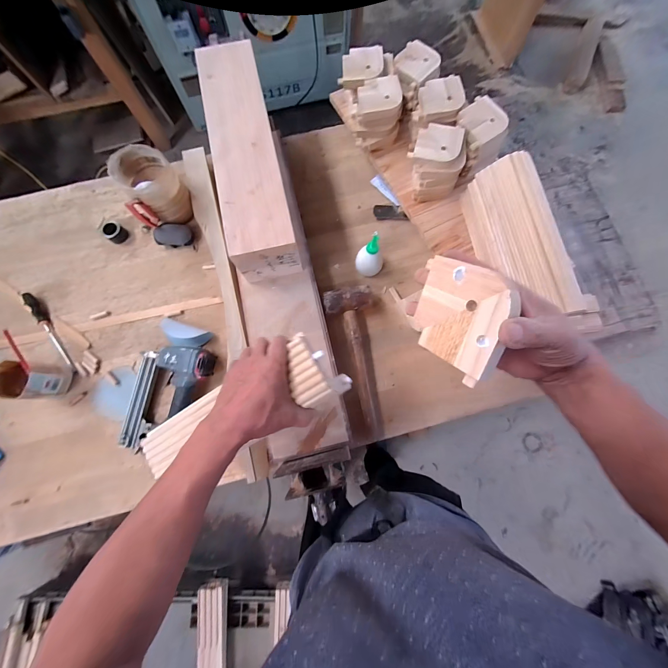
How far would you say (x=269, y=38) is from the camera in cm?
125.7

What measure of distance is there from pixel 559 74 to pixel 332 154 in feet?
5.723

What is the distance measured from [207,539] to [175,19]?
213.1 centimetres

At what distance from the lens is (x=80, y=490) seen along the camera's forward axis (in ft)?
1.888

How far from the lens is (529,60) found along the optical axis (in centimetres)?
156.7

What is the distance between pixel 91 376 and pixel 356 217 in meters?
0.707

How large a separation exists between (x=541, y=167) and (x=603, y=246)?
572 mm

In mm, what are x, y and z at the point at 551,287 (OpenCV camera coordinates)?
(391, -84, 508)

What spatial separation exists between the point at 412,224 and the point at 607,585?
1.806 m

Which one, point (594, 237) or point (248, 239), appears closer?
point (248, 239)

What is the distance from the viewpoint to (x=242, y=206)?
51.3 centimetres

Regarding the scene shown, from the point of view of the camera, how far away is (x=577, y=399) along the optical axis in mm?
288

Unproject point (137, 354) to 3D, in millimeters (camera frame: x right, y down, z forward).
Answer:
(-445, 46, 640)

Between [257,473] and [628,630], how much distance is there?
1707mm

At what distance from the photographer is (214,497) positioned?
1.203 meters

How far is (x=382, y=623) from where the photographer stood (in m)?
0.238

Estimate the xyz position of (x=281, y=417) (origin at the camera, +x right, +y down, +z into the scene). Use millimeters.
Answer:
(-67, 106, 360)

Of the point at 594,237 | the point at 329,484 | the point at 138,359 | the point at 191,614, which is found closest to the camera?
the point at 329,484

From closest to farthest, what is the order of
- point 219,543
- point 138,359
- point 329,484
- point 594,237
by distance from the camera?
point 329,484, point 138,359, point 219,543, point 594,237

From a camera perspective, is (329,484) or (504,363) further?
(329,484)

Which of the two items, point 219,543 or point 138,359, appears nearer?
point 138,359

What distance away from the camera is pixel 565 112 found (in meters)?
1.554

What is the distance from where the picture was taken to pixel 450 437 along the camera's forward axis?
53.51 inches
